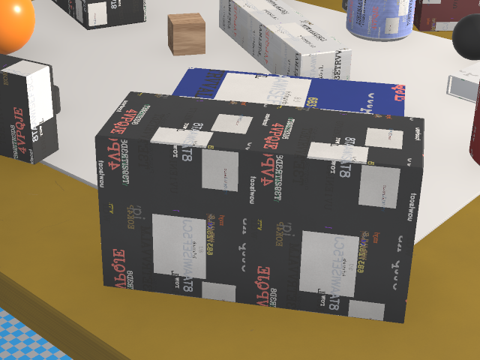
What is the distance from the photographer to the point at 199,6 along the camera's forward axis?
3.232ft

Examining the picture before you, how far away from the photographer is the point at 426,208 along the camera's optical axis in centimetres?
60.1

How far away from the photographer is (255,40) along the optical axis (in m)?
0.83

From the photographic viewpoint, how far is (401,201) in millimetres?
459

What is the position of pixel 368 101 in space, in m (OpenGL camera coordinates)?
(0.099, 0.060, -0.703)

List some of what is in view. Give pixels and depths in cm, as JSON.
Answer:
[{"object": "box", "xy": [260, 203], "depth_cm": 47.5}]

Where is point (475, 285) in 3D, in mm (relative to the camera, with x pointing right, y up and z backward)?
(136, -61, -527)

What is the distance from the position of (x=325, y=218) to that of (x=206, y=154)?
69mm

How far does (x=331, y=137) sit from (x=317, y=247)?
5.8 centimetres

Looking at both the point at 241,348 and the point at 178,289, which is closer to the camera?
the point at 241,348

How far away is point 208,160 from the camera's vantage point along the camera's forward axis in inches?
18.47

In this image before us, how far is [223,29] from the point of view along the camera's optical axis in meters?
0.91

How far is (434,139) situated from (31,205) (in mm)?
305

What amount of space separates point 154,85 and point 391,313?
36.4 centimetres

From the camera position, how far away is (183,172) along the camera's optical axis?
1.558ft

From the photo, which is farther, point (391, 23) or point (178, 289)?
point (391, 23)

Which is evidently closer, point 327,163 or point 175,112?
point 327,163

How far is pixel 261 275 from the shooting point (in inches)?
19.50
